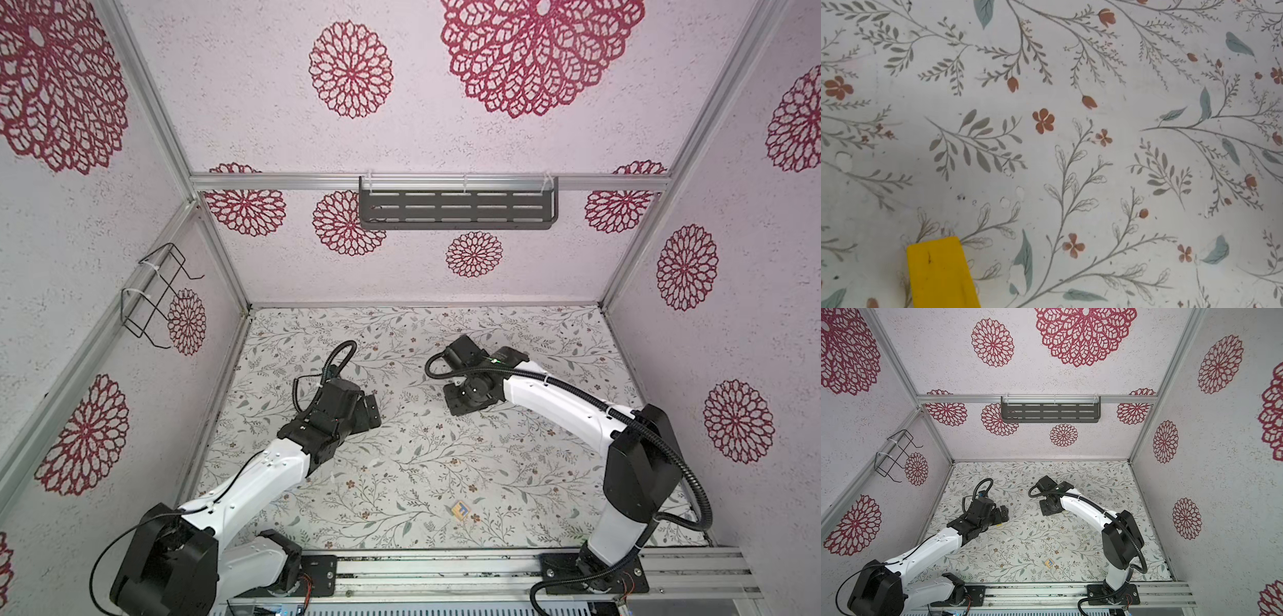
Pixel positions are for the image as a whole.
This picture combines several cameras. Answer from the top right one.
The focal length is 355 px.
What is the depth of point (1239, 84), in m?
0.30
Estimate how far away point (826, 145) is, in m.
0.20
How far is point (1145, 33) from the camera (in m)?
0.29
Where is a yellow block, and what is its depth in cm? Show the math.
Position in the image: (943, 288)
Edge pixels: (911, 294), (972, 278)
Apparent size = √((972 − 911)² + (294 − 278)²) = 63 px
Actual size ≈ 3.0 cm
Distance from the camera = focal length × actual size / apparent size = 355 × 3.0 / 63 = 16.9 cm
